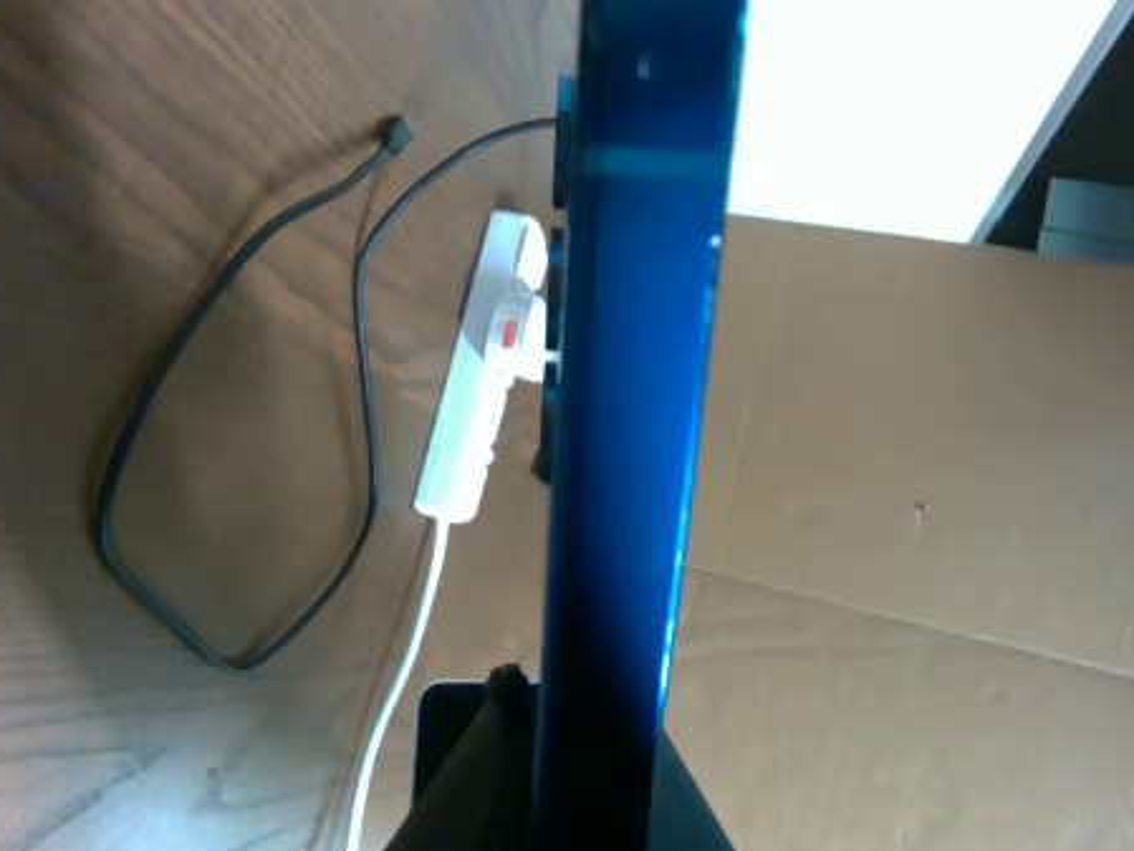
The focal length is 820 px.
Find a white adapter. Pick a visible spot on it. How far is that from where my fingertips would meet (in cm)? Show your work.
Where the fingertips would meet: pixel (568, 747), depth ≈ 9.5 cm
White adapter: pixel (501, 342), depth ≈ 51.1 cm
Ahead = object depth − fingertip depth = 51.1 − 9.5 = 41.6 cm
Right of the fingertips ≈ -4.6 cm
Down from the fingertips ≈ -10.5 cm
Distance = √(ahead² + right² + down²) = √(41.6² + (-4.6)² + (-10.5)²) = 43.2 cm
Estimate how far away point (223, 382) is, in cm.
33.0
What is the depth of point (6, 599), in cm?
25.5
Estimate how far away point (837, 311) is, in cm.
92.5
